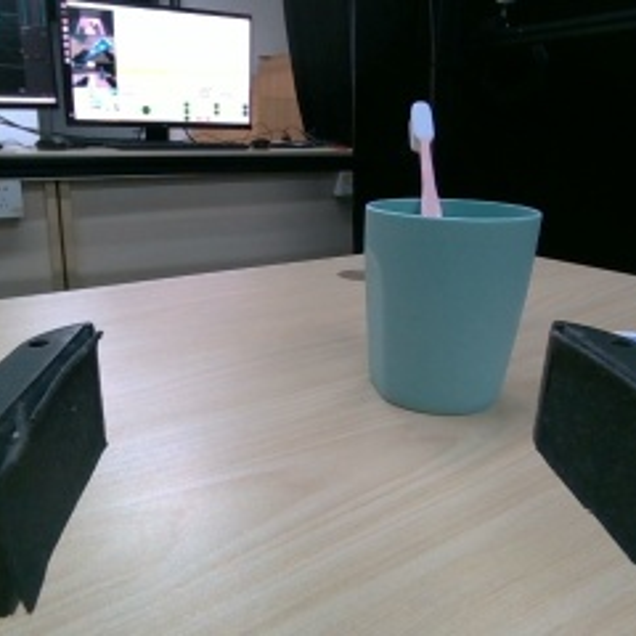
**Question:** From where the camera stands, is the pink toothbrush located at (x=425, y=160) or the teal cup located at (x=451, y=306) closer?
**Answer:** I'd say the teal cup.

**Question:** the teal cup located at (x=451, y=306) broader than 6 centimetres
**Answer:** Yes

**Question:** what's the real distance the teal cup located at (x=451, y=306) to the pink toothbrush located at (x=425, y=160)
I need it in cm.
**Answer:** 12 centimetres

